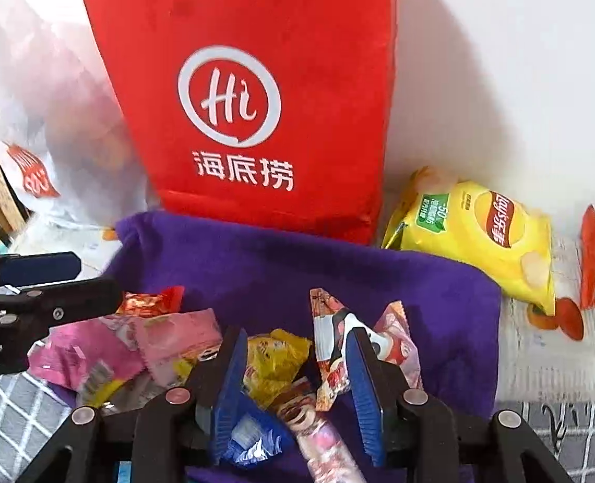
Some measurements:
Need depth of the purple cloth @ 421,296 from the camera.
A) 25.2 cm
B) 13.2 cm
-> A)
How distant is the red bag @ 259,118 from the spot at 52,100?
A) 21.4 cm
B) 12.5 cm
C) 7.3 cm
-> A)
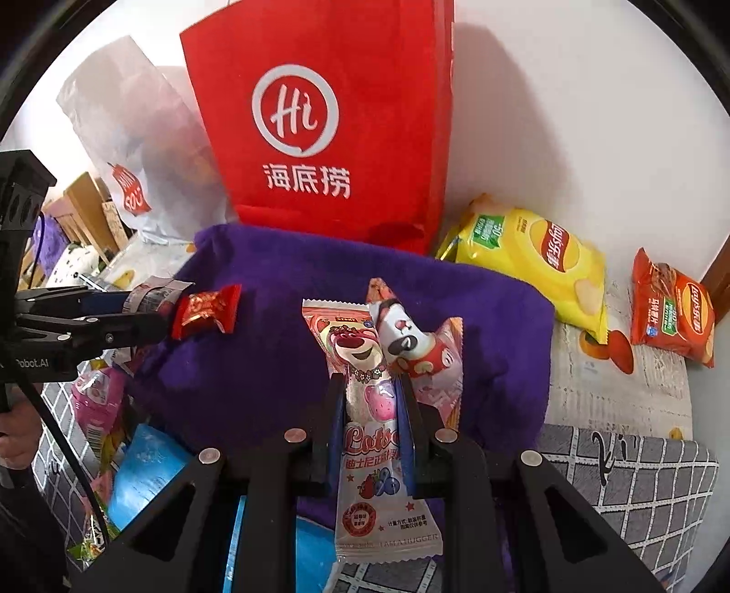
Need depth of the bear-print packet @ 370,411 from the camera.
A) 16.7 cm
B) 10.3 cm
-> B)
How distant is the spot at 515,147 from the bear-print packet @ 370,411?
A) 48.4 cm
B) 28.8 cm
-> B)
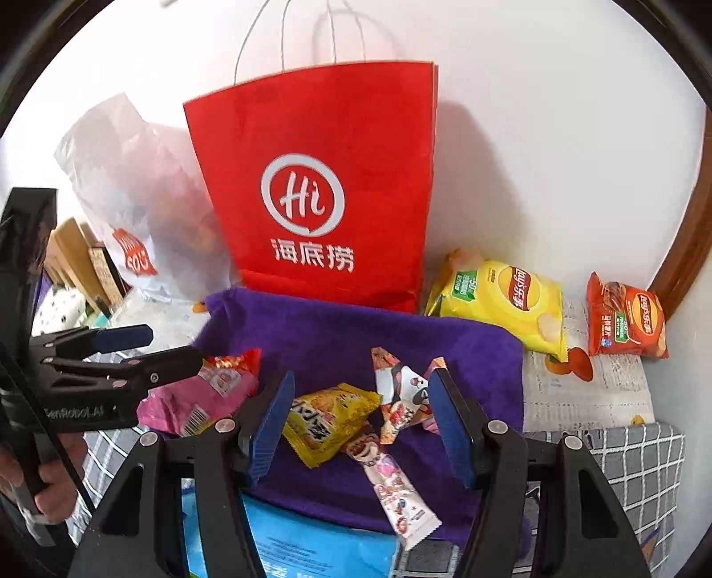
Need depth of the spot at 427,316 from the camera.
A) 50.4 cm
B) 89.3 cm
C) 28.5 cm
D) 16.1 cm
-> C)
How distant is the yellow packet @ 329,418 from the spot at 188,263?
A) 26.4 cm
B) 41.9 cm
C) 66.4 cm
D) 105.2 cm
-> A)
